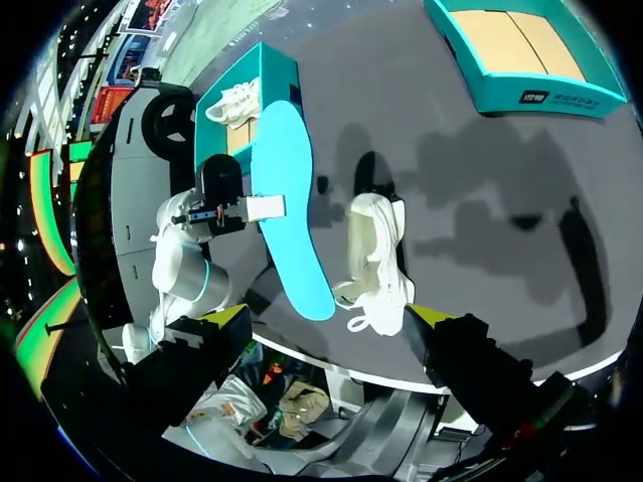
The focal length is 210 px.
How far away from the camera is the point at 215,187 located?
257mm

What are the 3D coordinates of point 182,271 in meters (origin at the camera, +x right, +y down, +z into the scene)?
(-0.254, 0.058, 0.329)

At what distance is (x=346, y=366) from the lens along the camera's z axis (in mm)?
556

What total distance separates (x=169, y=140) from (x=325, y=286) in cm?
286.5

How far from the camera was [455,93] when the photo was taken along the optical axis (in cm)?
27.1

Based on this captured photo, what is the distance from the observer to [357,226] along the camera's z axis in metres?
0.356

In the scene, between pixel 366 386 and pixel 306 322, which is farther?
pixel 366 386

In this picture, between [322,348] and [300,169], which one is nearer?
[300,169]

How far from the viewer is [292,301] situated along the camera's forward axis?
0.255 m

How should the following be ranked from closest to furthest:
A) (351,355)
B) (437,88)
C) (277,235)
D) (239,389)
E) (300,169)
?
1. (300,169)
2. (277,235)
3. (437,88)
4. (351,355)
5. (239,389)

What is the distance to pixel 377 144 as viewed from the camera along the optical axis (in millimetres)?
389

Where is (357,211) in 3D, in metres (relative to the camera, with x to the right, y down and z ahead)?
(0.055, -0.044, 0.318)

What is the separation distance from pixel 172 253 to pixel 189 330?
343 mm

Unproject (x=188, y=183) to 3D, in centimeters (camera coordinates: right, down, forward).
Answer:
(-168.5, -70.4, 225.5)

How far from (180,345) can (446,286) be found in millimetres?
425

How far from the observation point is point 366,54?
344mm

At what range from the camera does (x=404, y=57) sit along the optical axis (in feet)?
0.990

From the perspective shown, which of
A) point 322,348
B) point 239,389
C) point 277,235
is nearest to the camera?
point 277,235

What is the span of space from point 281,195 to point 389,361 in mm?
488

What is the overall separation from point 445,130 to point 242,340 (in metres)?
0.424

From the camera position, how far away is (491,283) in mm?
304

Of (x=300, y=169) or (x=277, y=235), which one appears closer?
(x=300, y=169)

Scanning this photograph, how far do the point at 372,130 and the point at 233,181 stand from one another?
0.958 feet
